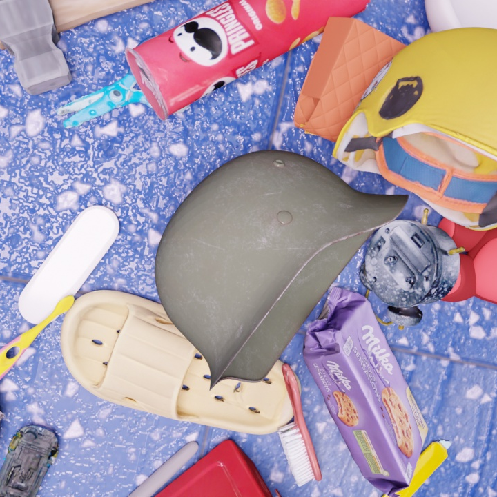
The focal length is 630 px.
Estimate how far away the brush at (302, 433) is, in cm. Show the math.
Edge pixels: (283, 364), (310, 480)
Actual size parallel to the image plane ≈ 12.2 cm
Apparent size = sqrt((310 - 283)^2 + (480 - 364)^2) = 119 px
Depth = focal length * actual size / apparent size = 630 * 12.2 / 119 = 64.6 cm
